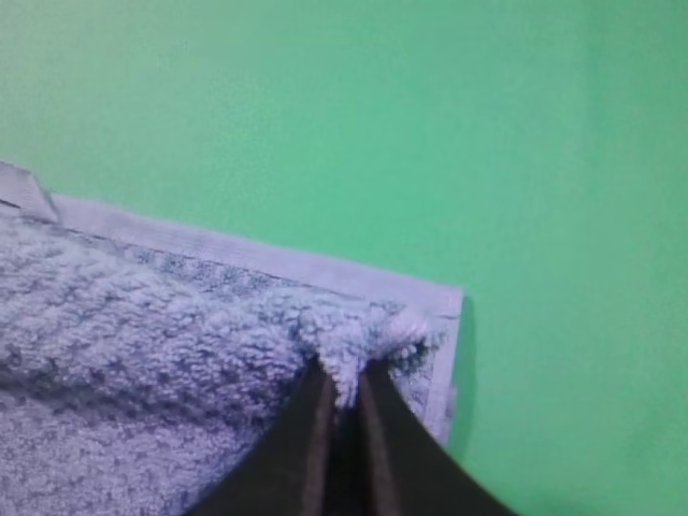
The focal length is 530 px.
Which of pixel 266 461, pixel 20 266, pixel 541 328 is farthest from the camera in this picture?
pixel 541 328

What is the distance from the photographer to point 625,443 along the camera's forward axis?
0.21m

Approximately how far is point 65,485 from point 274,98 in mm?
169

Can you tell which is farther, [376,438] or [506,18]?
[506,18]

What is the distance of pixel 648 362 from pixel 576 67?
13.6cm

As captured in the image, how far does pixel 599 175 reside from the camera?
23.7cm

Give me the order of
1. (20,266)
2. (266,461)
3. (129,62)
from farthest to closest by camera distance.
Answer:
(129,62), (20,266), (266,461)

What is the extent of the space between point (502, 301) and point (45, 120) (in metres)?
0.21

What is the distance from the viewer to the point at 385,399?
3.89 inches

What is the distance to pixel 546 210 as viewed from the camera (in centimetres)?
23.1

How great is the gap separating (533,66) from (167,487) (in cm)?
23.0

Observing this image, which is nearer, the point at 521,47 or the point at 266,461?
the point at 266,461

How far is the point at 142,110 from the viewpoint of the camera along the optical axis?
0.24 m

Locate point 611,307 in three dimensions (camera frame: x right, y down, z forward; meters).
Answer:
(0.111, 0.026, 0.221)

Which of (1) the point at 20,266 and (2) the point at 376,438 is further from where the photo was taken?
(1) the point at 20,266

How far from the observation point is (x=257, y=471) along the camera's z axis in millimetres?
76

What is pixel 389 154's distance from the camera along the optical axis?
0.23 metres

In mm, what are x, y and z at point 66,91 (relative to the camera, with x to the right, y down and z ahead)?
(-123, -68, 238)

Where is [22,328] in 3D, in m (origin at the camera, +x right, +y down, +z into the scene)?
(-0.105, 0.027, 0.175)

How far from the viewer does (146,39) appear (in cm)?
24.6

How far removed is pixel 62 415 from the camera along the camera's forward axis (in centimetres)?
17.6

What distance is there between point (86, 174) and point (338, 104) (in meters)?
0.11

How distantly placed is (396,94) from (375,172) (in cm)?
4.0
